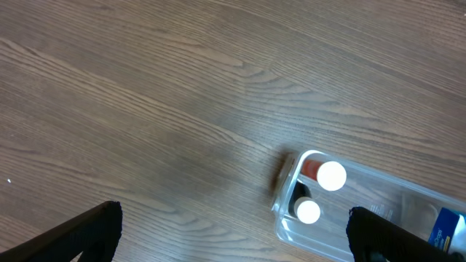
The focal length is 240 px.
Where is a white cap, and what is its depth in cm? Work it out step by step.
Position in the image: (330, 172)
Endpoints: (317, 176), (346, 176)
Size in pixels = 346 − 317 = 29 px
Physical size ≈ 3.4 cm
Depth = focal length × physical size / size in pixels = 240 × 3.4 / 29 = 28.1 cm
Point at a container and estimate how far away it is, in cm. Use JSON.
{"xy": [400, 200], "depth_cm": 42.0}
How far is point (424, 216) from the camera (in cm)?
42.0
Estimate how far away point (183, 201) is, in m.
0.41
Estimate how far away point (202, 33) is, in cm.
42.0
